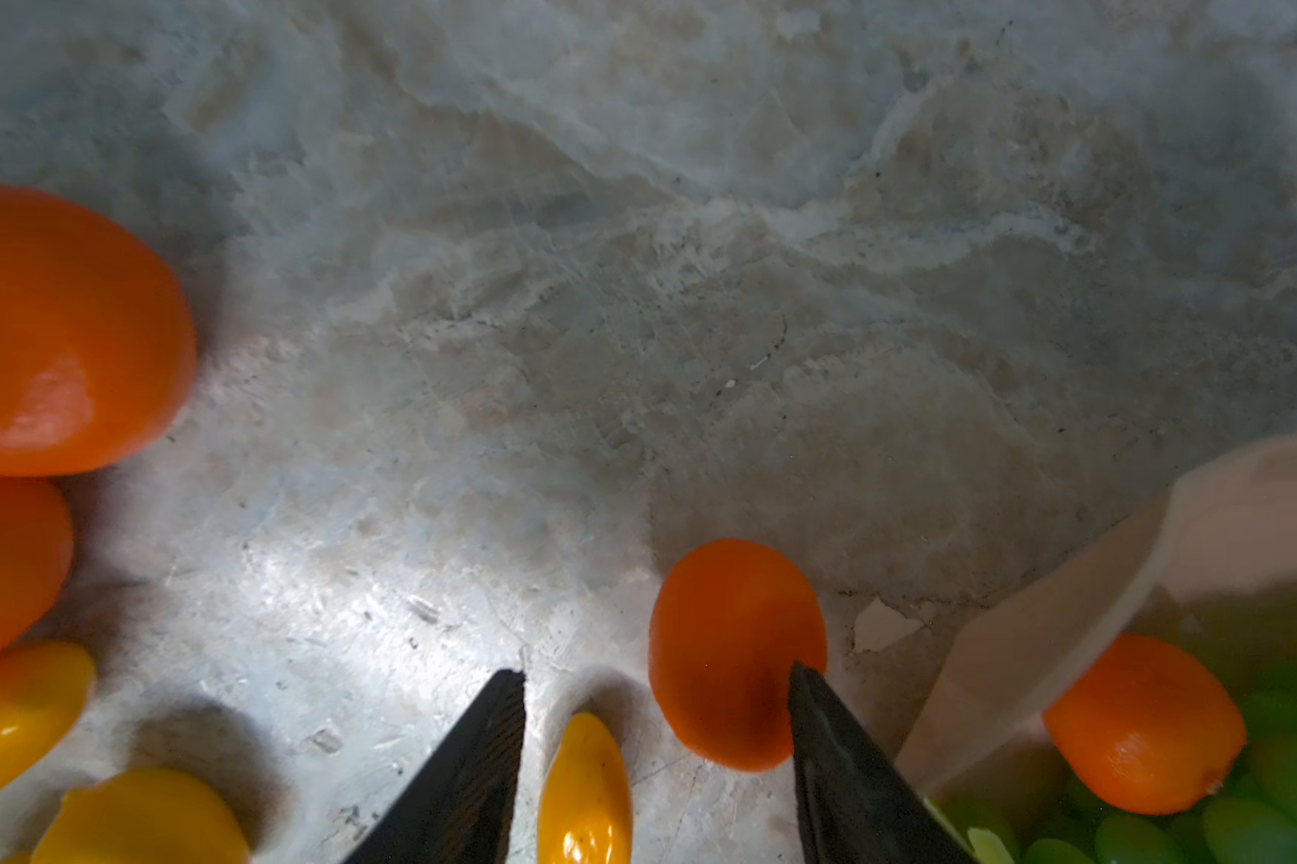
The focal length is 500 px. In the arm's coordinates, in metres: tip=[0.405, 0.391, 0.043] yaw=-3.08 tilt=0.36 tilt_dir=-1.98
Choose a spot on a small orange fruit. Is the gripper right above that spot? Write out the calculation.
Small orange fruit: pixel (730, 644)
Spot straight below the gripper: (638, 665)
Error right in the image ≈ 0.016 m
Error up in the image ≈ 0.007 m
Image right, in the arm's axes = (cos(yaw), sin(yaw)) = (cos(-3.08), sin(-3.08)) = (-0.998, -0.062)
Image up, in the arm's axes = (-sin(yaw), cos(yaw)) = (0.062, -0.998)
Move = error right × image right + error up × image up = 0.016 × (-0.998, -0.062) + 0.007 × (0.062, -0.998) = (-0.016, -0.008) m
Goal = tip + move = (0.405, 0.391) + (-0.016, -0.008) = (0.389, 0.383) m
Distance to move = √((-0.016)² + (-0.008)²) = 0.018 m
Lined up (within 0.02 m)? 0.018 < 0.02, so yes
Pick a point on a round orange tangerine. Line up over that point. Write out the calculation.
Round orange tangerine: pixel (1148, 725)
Spot straight below the gripper: (638, 665)
Error right in the image ≈ 0.130 m
Error up in the image ≈ -0.030 m
Image right, in the arm's axes = (cos(yaw), sin(yaw)) = (cos(-3.08), sin(-3.08)) = (-0.998, -0.062)
Image up, in the arm's axes = (-sin(yaw), cos(yaw)) = (0.062, -0.998)
Move = error right × image right + error up × image up = 0.130 × (-0.998, -0.062) + (-0.030) × (0.062, -0.998) = (-0.132, 0.022) m
Goal = tip + move = (0.405, 0.391) + (-0.132, 0.022) = (0.273, 0.413) m
Distance to move = √((-0.132)² + 0.022²) = 0.134 m
Lined up already (within 0.02 m)? 0.134 ≥ 0.02, so no
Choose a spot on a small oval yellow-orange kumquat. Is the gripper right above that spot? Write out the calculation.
Small oval yellow-orange kumquat: pixel (585, 789)
Spot straight below the gripper: (638, 665)
Error right in the image ≈ -0.012 m
Error up in the image ≈ -0.031 m
Image right, in the arm's axes = (cos(yaw), sin(yaw)) = (cos(-3.08), sin(-3.08)) = (-0.998, -0.062)
Image up, in the arm's axes = (-sin(yaw), cos(yaw)) = (0.062, -0.998)
Move = error right × image right + error up × image up = -0.012 × (-0.998, -0.062) + (-0.031) × (0.062, -0.998) = (0.010, 0.032) m
Goal = tip + move = (0.405, 0.391) + (0.010, 0.032) = (0.415, 0.423) m
Distance to move = √(0.010² + 0.032²) = 0.034 m
Lined up (within 0.02 m)? 0.034 ≥ 0.02, so no
